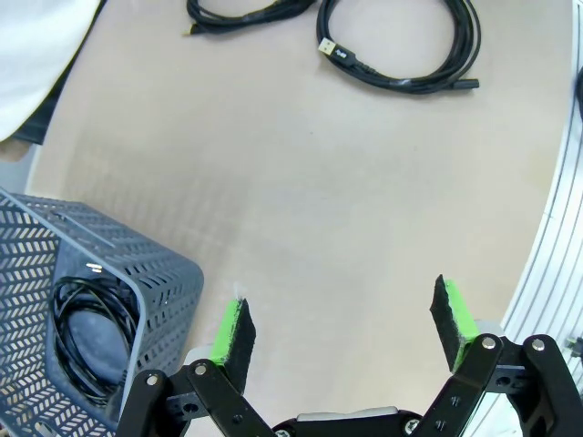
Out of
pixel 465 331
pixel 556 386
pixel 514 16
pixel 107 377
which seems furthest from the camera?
pixel 107 377

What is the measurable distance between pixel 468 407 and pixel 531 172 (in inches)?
12.24

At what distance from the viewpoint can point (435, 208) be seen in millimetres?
290

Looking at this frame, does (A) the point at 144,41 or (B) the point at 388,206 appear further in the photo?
(A) the point at 144,41

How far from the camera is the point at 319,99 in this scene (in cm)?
30.2

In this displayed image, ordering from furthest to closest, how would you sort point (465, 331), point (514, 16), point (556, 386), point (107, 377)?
point (107, 377)
point (514, 16)
point (465, 331)
point (556, 386)

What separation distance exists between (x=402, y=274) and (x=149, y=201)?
0.870 ft

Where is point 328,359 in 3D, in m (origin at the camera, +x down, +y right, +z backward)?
(0.134, 0.035, -0.305)

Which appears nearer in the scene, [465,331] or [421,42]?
[465,331]

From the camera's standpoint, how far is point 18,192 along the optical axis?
1.168 feet

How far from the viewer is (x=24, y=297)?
29.8 cm

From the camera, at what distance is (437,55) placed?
285mm

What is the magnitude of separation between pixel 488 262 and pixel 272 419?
27.7 cm

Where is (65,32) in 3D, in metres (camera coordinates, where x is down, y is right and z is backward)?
(-0.252, -0.300, -0.306)

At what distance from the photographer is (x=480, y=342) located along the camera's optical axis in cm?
8.5

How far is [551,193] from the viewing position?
0.273 m

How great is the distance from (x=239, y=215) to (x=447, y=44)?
28.1cm

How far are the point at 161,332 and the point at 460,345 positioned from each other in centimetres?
21.8

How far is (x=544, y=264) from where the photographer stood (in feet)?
0.916

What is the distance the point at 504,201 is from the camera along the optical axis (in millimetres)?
281

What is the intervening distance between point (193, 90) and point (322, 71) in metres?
0.135

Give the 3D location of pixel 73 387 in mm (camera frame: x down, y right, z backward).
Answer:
(231, -309, -350)

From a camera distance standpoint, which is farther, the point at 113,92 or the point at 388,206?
the point at 113,92
